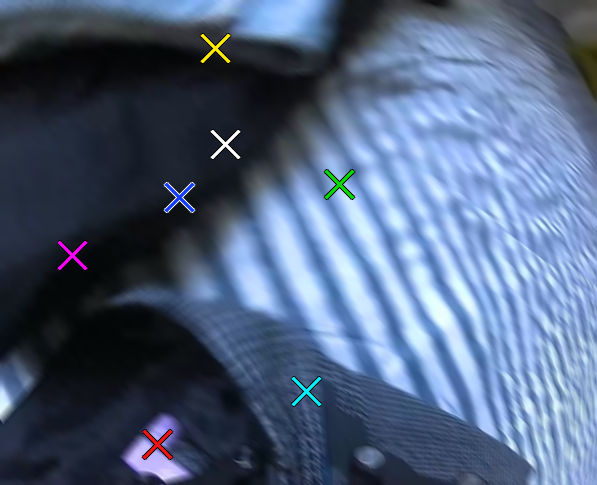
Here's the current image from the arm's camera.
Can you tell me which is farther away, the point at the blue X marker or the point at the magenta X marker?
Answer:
the point at the blue X marker
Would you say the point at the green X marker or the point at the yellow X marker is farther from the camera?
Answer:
the point at the green X marker
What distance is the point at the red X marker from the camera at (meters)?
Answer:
0.098 m
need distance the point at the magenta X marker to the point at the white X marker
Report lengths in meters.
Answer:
0.072 m
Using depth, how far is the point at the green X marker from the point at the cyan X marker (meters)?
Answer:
0.102 m
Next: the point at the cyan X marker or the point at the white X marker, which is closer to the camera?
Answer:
the point at the cyan X marker
